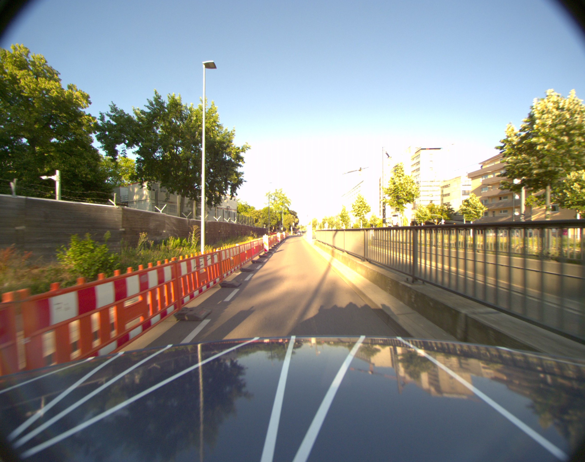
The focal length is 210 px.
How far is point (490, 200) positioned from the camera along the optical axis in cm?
4480

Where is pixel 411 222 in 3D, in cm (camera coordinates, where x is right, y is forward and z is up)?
(4512, 7896, 414)

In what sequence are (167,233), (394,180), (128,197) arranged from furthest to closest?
(128,197) > (394,180) > (167,233)

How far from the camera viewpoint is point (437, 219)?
64.0 m

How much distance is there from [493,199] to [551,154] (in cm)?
5165

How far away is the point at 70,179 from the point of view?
24727 millimetres

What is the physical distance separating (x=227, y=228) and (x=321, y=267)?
1319 cm

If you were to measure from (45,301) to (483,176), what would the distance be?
65.8m

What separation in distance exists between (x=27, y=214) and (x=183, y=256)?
4.83 metres

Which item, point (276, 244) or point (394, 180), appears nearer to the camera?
point (394, 180)

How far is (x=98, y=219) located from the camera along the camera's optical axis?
22.9 ft

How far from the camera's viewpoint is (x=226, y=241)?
19.0 metres

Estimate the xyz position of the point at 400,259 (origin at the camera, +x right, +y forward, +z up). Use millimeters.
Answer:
(2109, 4072, -514)

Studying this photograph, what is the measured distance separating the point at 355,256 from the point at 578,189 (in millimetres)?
22605

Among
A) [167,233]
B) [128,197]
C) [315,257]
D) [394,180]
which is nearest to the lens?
[167,233]

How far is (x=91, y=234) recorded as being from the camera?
6836 mm

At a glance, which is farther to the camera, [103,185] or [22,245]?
[103,185]

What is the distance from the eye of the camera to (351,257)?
7730 mm

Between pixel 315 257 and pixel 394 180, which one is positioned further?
pixel 394 180

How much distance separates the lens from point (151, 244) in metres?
9.19

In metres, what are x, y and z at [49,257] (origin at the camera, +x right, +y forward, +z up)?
(-7.19, 6.06, -0.73)

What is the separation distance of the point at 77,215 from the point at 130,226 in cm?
163

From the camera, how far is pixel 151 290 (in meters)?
3.18
